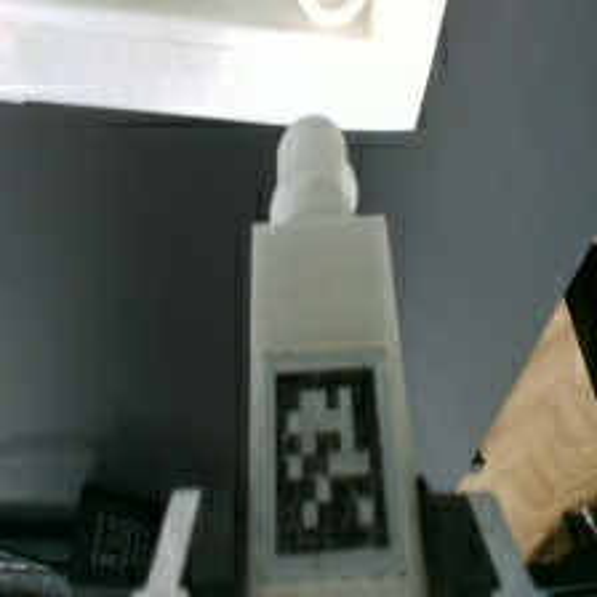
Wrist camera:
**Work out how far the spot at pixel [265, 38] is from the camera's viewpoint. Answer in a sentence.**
The camera sees the spot at pixel [265, 38] at a depth of 6.8 in.

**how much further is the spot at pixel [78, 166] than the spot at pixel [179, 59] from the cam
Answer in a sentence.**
Relative to the camera, the spot at pixel [78, 166] is deeper than the spot at pixel [179, 59] by 2.3 in.

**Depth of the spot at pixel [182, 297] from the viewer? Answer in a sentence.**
The estimated depth of the spot at pixel [182, 297] from the camera is 11.4 in.

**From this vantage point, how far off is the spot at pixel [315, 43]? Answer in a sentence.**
In this image, the depth of the spot at pixel [315, 43] is roughly 6.9 in.

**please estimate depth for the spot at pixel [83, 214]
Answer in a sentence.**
In camera coordinates, the spot at pixel [83, 214] has a depth of 9.9 in.

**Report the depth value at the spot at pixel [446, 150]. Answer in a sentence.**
The distance from the camera to the spot at pixel [446, 150] is 9.6 in.

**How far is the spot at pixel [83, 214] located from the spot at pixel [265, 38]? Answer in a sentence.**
distance from the spot at pixel [83, 214] to the spot at pixel [265, 38] is roughly 5.6 in

